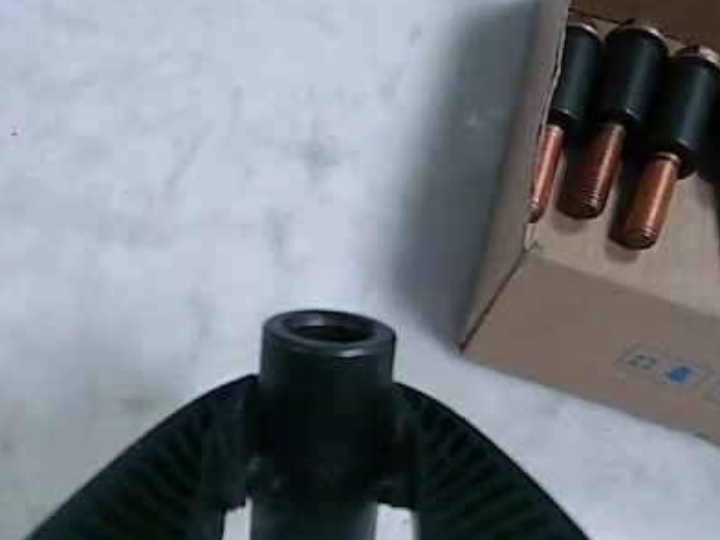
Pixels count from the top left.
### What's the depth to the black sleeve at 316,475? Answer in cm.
The black sleeve at 316,475 lies at roughly 12.1 cm from the camera.

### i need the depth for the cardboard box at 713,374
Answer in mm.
The range from the camera to the cardboard box at 713,374 is 185 mm.

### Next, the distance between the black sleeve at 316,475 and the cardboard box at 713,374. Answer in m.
The straight-line distance between the black sleeve at 316,475 and the cardboard box at 713,374 is 0.107 m.

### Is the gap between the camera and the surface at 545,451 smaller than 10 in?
Yes.

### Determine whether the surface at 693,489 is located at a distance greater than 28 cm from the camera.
No.

